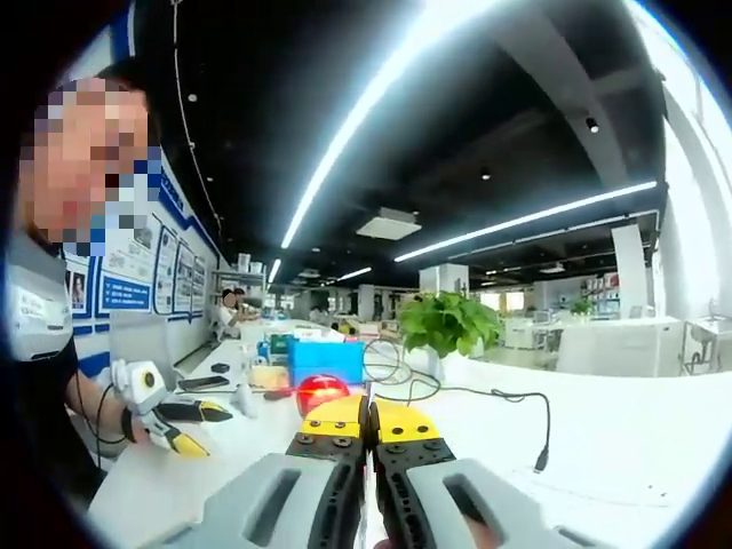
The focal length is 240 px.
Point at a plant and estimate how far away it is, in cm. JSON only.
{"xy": [448, 323], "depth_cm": 73.2}
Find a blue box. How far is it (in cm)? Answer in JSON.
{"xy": [334, 359], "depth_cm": 69.1}
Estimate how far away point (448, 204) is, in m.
3.556
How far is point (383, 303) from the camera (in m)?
5.172
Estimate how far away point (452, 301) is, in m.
0.744
